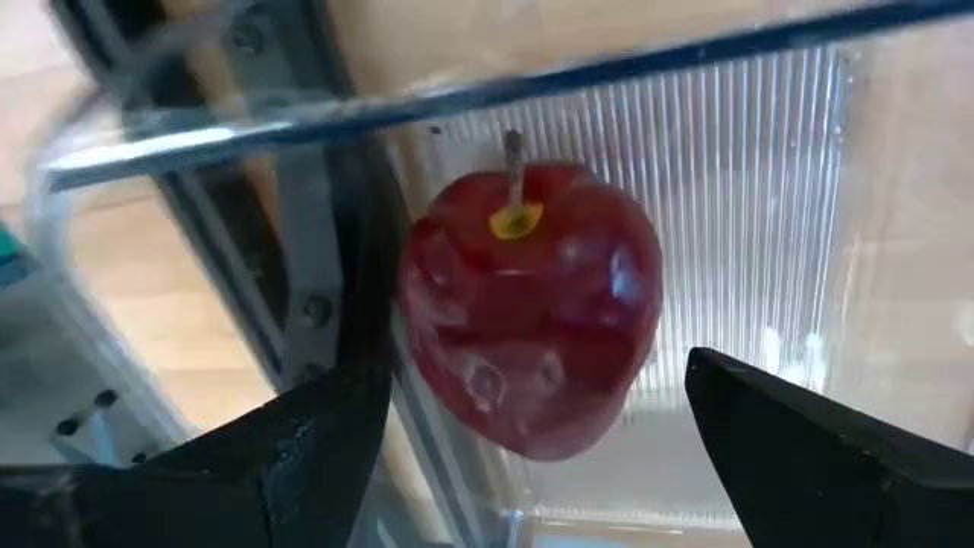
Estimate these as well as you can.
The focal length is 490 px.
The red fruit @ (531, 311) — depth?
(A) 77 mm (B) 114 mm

(B)

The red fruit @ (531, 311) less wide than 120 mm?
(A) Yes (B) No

(A)

